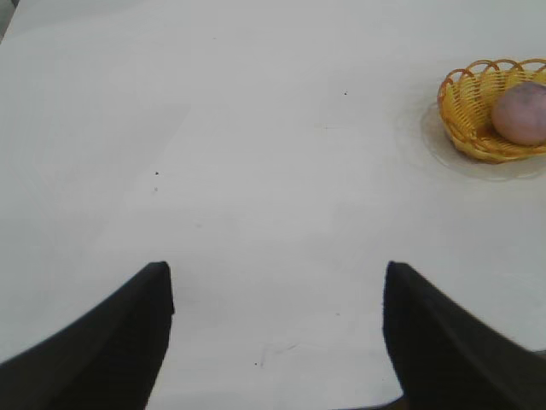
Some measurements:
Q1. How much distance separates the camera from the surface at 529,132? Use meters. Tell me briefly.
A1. Roughly 0.406 metres.

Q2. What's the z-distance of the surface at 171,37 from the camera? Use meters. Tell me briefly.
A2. Its depth is about 0.550 metres.

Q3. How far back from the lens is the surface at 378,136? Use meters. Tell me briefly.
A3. I'd say 0.463 metres.

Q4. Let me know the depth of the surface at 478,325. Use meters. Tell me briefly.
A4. I'd say 0.093 metres.

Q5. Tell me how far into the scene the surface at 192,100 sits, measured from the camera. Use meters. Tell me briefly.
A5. 0.487 metres from the camera.

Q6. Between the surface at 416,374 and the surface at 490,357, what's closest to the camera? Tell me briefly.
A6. That's the surface at 490,357.

